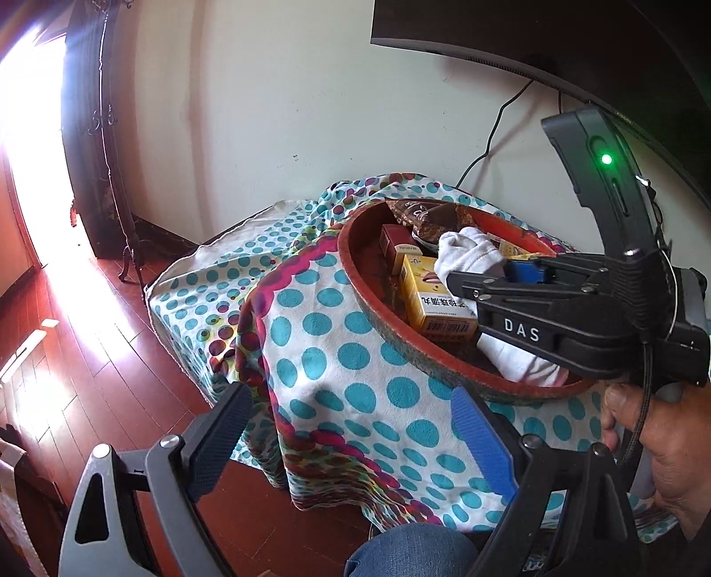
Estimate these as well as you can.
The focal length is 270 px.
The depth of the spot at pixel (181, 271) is 47 cm.
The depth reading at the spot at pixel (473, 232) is 25 cm.
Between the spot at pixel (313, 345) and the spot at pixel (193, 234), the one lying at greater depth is the spot at pixel (193, 234).
